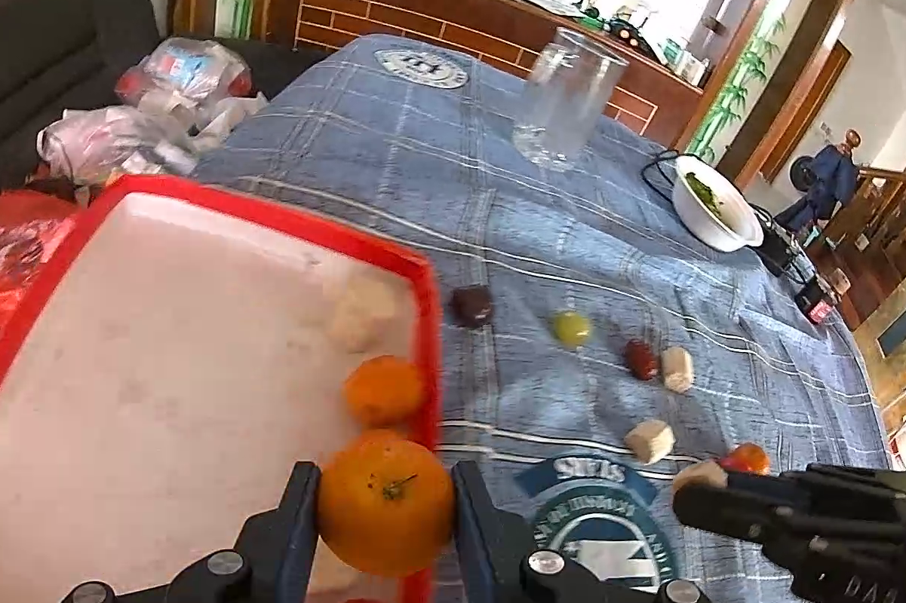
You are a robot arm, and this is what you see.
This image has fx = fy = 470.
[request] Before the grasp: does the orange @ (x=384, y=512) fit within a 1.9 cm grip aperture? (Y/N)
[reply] N.
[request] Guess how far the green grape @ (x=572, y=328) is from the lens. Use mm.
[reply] About 292 mm.
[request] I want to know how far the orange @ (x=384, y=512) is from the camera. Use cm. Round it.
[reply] About 10 cm.
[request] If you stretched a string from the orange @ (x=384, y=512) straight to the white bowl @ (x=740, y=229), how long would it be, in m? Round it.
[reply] About 0.61 m.
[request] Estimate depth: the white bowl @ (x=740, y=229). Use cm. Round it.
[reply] About 46 cm.
